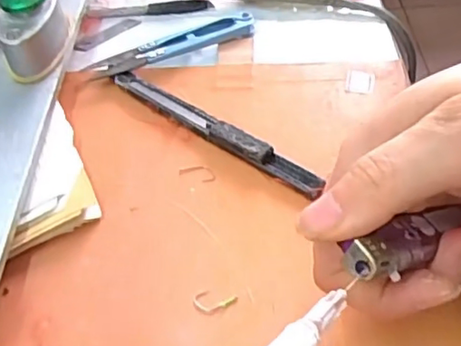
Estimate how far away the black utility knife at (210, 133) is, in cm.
28.7
